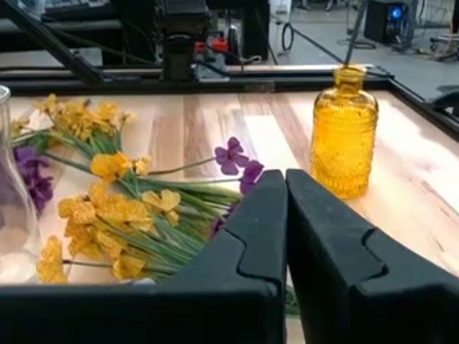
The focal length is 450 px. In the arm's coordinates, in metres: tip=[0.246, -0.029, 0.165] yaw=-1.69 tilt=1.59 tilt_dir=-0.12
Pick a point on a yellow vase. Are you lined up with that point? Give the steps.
Yellow vase: pixel (344, 110)
Going straight down, the gripper lands: below the picture
Error right in the picture ≈ 0.098 m
Error up in the picture ≈ 0.325 m
Picture right, in the arm's axes = (cos(yaw), sin(yaw)) = (cos(-1.69), sin(-1.69)) = (-0.119, -0.993)
Picture up, in the arm's axes = (-sin(yaw), cos(yaw)) = (0.993, -0.119)
Move = error right * picture right + error up * picture up = 0.098 * (-0.119, -0.993) + 0.325 * (0.993, -0.119) = (0.311, -0.136) m
New position = tip + move = (0.246, -0.029) + (0.311, -0.136) = (0.557, -0.165) m
Distance to move = sqrt(0.311^2 + (-0.136)^2) = 0.339 m
Lined up (within 0.02 m)? 0.339 >= 0.02, so no
